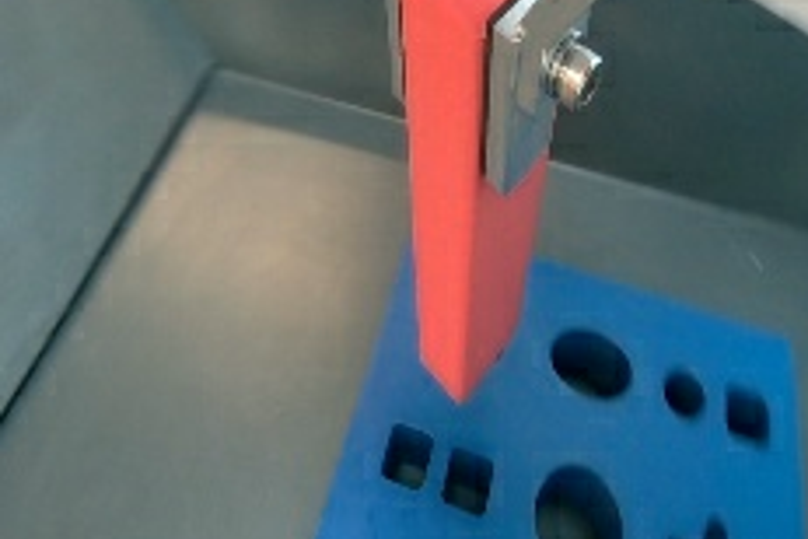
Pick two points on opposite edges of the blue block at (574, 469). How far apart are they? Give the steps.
Real size: about 23.7 cm
Edges: (341, 469), (799, 469)
Size in the image = 799 - 341 = 458 px
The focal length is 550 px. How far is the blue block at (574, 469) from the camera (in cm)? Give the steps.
Distance from the camera = focal length * real size / size in the image = 550 * 23.7 / 458 = 28.5 cm
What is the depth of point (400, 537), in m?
0.27
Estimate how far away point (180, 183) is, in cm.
43.3
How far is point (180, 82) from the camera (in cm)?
46.7
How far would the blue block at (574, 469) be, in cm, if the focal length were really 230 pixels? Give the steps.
Distance from the camera = focal length * real size / size in the image = 230 * 23.7 / 458 = 11.9 cm
